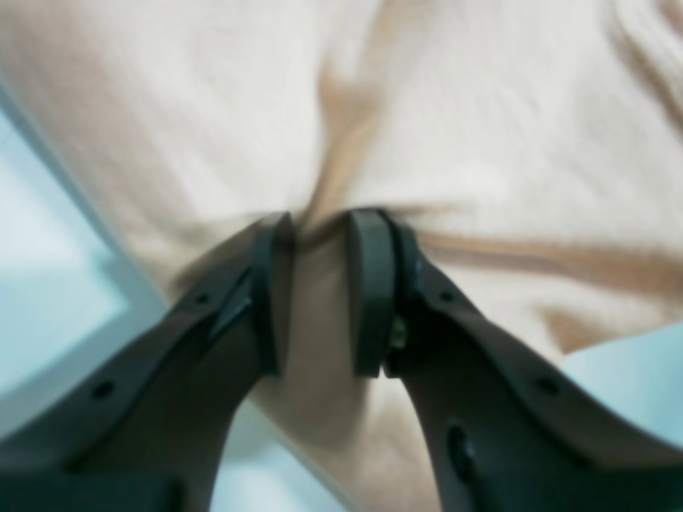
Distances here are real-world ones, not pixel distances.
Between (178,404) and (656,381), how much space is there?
195mm

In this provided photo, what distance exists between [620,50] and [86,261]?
0.746 feet

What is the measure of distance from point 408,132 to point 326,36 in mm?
45

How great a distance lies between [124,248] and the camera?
0.418 feet

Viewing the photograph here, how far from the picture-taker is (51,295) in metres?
0.106

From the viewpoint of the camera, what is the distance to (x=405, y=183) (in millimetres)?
145

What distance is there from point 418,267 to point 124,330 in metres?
0.091

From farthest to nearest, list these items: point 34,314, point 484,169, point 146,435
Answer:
point 484,169, point 34,314, point 146,435

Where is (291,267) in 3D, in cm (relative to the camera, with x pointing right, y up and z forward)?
(-1.8, -0.4, 13.9)

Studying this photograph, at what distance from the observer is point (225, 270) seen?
115 millimetres

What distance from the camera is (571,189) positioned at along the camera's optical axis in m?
0.167

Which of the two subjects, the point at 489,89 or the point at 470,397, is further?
the point at 489,89

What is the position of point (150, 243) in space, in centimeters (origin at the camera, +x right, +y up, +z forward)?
(-6.5, 0.4, 12.9)

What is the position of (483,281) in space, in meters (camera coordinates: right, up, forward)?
(0.059, -0.011, 0.162)

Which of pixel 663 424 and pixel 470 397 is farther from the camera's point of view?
pixel 663 424

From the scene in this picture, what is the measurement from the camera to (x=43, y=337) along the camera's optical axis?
10.7 centimetres

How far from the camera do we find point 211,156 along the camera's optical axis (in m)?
0.131

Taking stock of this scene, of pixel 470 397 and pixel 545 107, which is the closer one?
pixel 470 397

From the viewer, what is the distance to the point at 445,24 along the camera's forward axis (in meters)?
0.142

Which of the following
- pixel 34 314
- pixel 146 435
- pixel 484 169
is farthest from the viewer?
pixel 484 169

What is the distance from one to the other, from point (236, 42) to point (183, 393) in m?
0.114

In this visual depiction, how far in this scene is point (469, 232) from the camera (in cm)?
15.5
